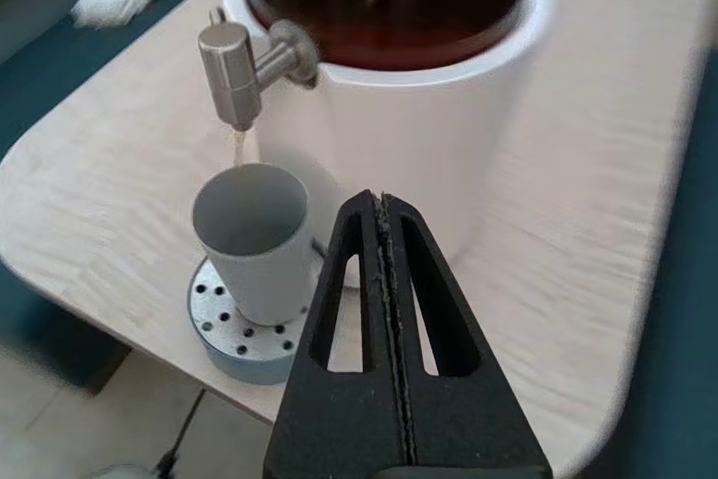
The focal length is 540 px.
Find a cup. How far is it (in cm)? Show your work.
Pixel: (249, 205)
Edge pixels: (246, 164), (260, 324)
Span in the image = √((260 − 246)² + (324 − 164)²) = 161 px
Physical span ≈ 11.8 cm
Depth = focal length × physical span ÷ span in the image = 540 × 11.8 ÷ 161 = 39.6 cm
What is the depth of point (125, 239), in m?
0.508
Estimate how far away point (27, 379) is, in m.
1.164
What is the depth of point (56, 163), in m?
0.567
